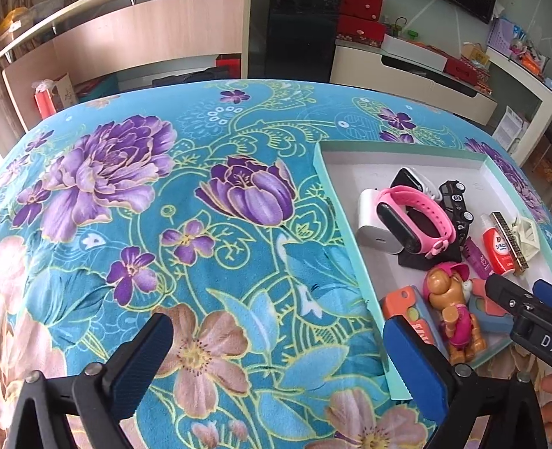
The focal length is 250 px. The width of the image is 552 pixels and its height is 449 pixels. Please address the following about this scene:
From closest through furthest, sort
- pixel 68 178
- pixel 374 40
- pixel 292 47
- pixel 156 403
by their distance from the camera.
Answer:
1. pixel 156 403
2. pixel 68 178
3. pixel 292 47
4. pixel 374 40

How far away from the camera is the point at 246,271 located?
18.0cm

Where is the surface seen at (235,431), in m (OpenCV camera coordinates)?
(-0.025, 0.121, 0.111)

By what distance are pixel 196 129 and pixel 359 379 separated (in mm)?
303

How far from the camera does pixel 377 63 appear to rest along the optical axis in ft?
3.525

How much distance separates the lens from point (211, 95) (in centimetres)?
33.5

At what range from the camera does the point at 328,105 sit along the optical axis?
0.337m

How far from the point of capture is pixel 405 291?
0.502 feet

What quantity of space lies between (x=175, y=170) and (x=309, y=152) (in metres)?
0.144

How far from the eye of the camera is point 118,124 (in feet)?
0.972

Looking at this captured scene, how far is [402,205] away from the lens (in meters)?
0.189

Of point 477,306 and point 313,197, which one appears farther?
point 313,197

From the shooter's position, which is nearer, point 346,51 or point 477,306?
point 477,306

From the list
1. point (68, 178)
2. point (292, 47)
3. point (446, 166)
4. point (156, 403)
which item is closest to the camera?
point (156, 403)

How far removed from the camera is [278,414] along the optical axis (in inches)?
4.71

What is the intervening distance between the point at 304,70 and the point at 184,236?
1228mm

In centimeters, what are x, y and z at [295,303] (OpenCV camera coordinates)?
(1.4, 5.4, 16.7)

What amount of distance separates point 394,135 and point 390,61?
1182 mm

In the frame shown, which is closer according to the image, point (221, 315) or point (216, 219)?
point (221, 315)

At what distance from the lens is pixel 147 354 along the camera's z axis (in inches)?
3.08

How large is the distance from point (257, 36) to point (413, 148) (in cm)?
135.4

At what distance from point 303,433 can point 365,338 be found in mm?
76

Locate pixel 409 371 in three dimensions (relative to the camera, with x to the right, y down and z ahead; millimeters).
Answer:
(52, 56, 75)
